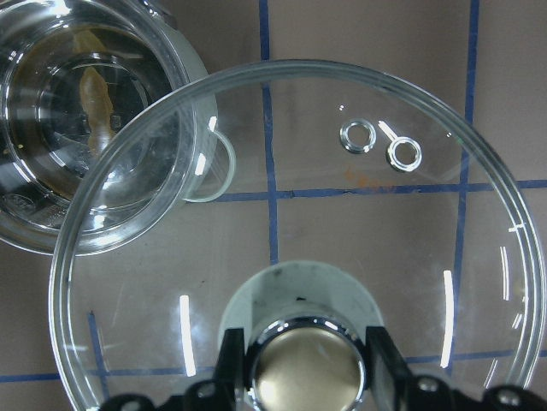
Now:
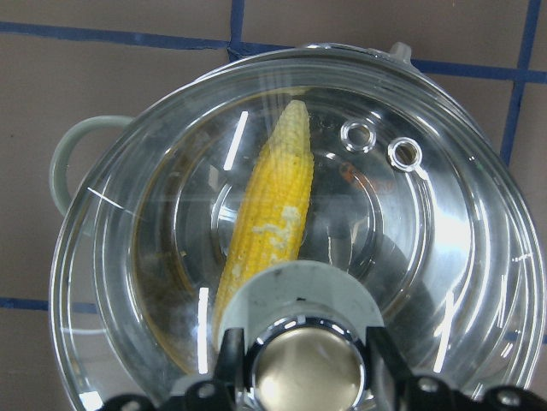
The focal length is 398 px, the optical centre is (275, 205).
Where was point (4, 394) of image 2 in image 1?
out of view
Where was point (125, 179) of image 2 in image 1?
out of view
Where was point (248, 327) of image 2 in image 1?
moved
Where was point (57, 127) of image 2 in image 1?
out of view
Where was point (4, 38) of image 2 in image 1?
out of view
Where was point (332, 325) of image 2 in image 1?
moved
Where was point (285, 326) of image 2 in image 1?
moved
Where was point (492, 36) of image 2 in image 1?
out of view
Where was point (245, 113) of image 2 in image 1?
out of view
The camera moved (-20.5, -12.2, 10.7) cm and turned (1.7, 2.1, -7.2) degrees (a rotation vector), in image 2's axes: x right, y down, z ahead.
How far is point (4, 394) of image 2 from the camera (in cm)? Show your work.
In image 1: out of view, so can't triangulate
Depth ≈ 37.3 cm
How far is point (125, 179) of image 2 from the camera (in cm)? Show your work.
In image 1: out of view, so can't triangulate
Depth ≈ 19.0 cm
